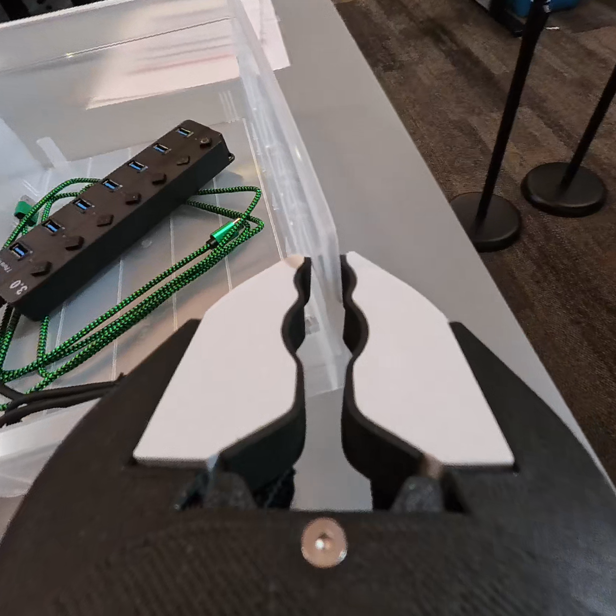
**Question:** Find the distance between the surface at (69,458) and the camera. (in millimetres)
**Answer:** approximately 68 millimetres

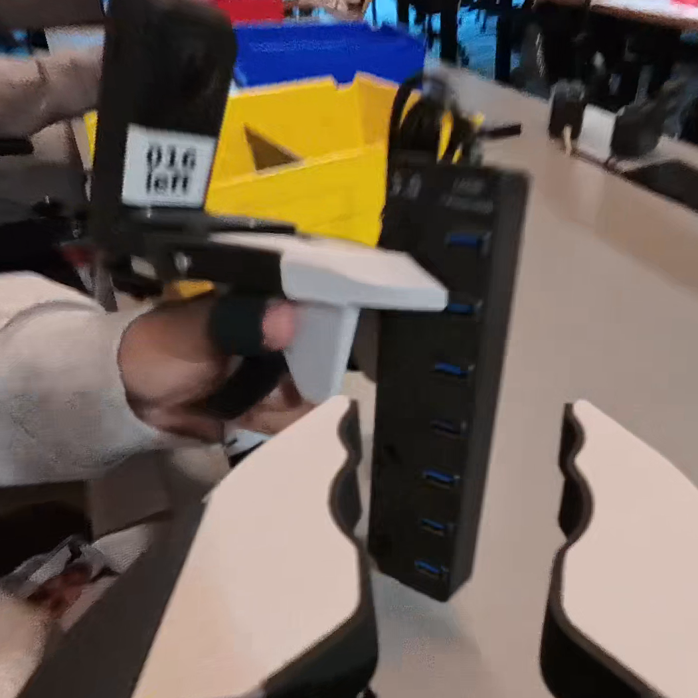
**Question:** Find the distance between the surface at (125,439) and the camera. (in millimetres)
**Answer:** approximately 291 millimetres

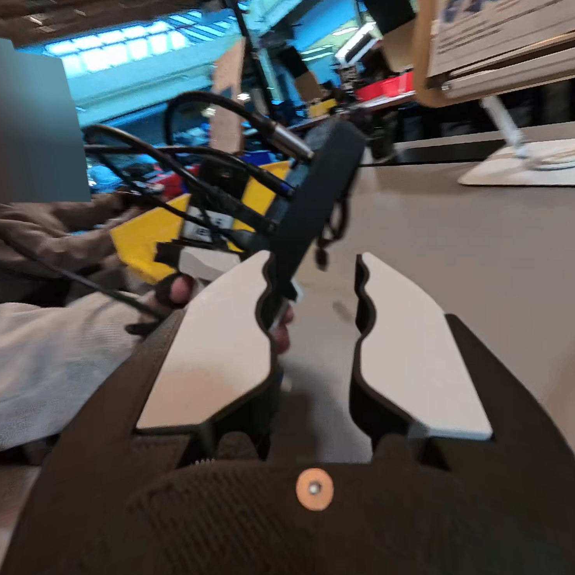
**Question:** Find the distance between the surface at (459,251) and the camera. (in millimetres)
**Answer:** approximately 318 millimetres

